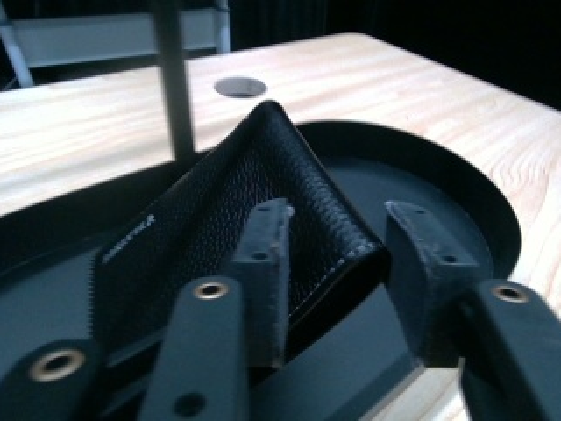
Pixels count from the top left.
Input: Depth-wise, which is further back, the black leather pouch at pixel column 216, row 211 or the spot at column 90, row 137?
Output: The spot at column 90, row 137, by depth.
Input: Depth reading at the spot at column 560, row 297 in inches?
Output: The camera is 7.6 inches from the spot at column 560, row 297.
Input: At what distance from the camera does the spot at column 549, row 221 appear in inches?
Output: Around 9.5 inches.
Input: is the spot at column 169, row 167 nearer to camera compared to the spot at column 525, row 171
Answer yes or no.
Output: yes
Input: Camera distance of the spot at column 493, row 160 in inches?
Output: Close to 11.7 inches.
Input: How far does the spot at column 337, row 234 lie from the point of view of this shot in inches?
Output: Roughly 3.7 inches from the viewpoint.
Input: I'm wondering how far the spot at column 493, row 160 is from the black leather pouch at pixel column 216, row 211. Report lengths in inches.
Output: Around 10.0 inches.
